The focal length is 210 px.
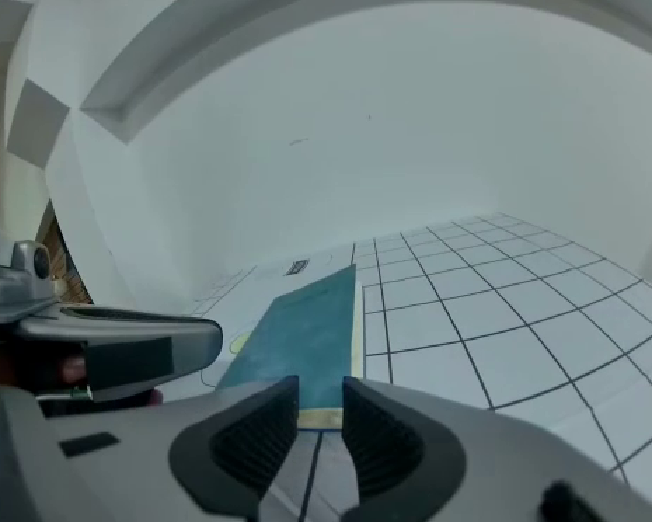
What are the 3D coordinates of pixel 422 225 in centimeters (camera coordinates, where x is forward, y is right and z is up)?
(50.9, 24.4, 9.1)

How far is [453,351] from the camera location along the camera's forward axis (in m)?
0.159

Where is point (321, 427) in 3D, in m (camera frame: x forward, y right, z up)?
(0.124, -0.002, -0.116)

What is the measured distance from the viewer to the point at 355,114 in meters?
0.442

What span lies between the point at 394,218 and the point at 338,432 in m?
0.482

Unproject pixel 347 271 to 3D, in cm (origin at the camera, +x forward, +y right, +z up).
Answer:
(29.1, 2.9, -1.4)

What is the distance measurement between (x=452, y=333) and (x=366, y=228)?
38.8 centimetres

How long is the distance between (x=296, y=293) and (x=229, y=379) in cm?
15.6

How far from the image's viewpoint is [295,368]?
0.157m

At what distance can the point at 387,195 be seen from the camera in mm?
498

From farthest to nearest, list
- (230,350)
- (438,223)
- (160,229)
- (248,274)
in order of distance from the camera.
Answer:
(160,229) → (248,274) → (438,223) → (230,350)

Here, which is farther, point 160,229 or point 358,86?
point 160,229

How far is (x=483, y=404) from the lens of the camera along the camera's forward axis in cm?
10.7

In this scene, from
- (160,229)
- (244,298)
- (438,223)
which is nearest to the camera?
(244,298)

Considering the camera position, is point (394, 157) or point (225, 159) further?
point (225, 159)

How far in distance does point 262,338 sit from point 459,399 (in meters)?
0.203

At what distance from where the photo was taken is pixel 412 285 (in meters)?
0.279

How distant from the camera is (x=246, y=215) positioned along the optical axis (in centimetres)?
56.9

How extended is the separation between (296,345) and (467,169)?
0.541 meters

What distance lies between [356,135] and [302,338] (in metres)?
0.465

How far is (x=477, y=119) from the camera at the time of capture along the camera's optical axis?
15.59 inches

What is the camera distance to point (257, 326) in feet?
0.900
